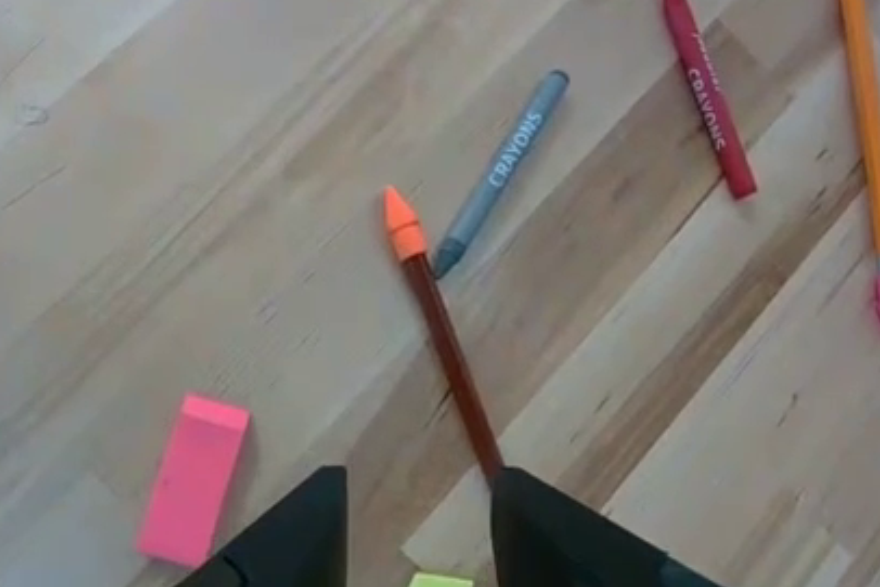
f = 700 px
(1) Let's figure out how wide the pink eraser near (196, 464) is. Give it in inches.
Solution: 0.8
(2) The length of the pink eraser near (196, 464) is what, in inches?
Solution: 1.9
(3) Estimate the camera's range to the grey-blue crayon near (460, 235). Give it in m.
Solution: 0.238
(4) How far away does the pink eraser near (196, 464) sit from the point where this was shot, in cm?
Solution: 21.5
